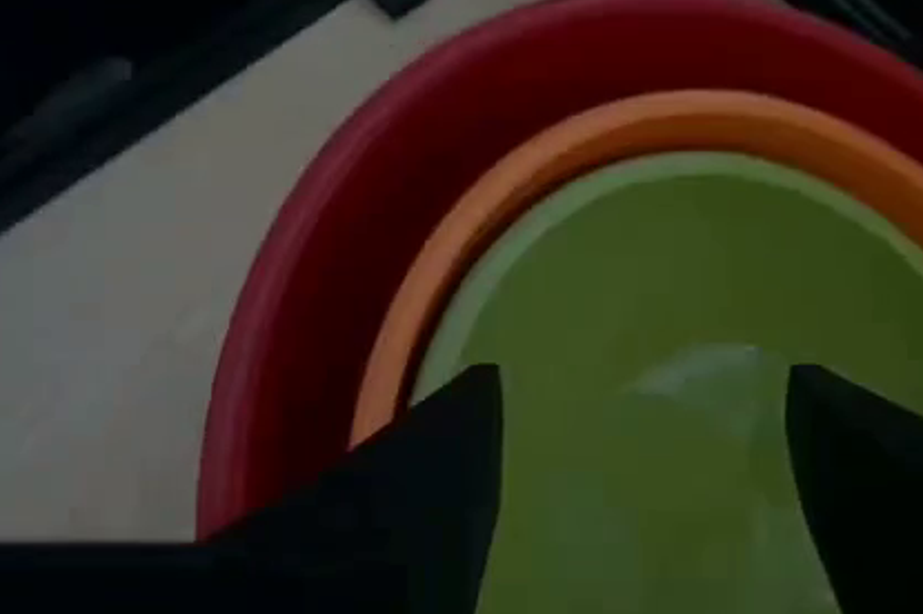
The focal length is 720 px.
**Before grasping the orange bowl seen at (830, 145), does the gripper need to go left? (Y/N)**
N

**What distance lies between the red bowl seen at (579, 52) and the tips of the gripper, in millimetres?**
Approx. 115 mm

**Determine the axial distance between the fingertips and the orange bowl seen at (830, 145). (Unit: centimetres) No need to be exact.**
Approx. 10 cm

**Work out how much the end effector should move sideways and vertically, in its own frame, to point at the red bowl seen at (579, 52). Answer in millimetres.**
8 mm left; 42 mm up

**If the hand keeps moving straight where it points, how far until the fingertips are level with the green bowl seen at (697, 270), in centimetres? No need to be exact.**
Approx. 10 cm

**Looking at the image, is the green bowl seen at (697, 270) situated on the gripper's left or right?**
Right

